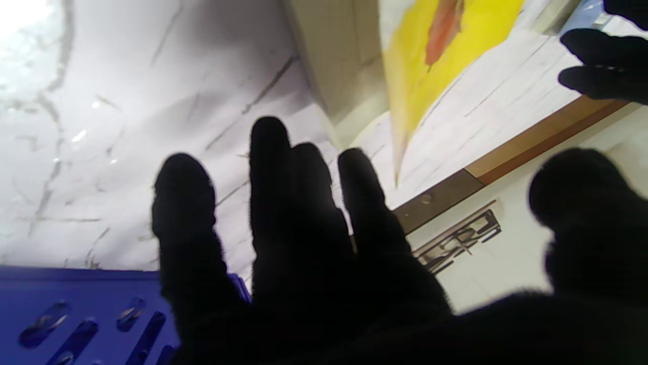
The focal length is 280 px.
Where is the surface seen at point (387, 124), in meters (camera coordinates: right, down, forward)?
(0.055, -0.046, 0.220)

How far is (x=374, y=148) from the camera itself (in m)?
0.236

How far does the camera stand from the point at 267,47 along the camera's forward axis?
0.120 metres

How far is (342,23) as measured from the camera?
12.6cm

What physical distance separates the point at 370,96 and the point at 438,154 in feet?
0.667

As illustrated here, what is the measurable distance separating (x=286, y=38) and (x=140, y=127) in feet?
0.240

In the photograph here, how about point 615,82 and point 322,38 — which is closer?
point 322,38

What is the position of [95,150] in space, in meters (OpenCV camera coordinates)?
(-0.092, -0.013, 0.114)

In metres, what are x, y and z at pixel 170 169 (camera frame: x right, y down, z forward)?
(-0.048, -0.004, 0.090)

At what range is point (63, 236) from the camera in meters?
0.139

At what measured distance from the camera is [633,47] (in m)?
0.184

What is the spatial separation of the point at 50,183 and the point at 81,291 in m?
0.088

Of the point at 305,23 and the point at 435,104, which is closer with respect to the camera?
the point at 305,23

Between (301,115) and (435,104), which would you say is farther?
(435,104)

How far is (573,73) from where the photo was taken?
197 mm

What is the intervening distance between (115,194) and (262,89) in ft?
0.291

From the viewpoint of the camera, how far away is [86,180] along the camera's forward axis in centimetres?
12.2

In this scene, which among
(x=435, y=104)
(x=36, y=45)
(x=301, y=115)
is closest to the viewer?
(x=36, y=45)

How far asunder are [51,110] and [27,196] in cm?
4.6

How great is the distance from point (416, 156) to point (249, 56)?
23.7 centimetres

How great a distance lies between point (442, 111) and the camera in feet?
0.844

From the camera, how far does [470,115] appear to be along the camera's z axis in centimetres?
30.5

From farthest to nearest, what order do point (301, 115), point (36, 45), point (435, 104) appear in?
point (435, 104)
point (301, 115)
point (36, 45)
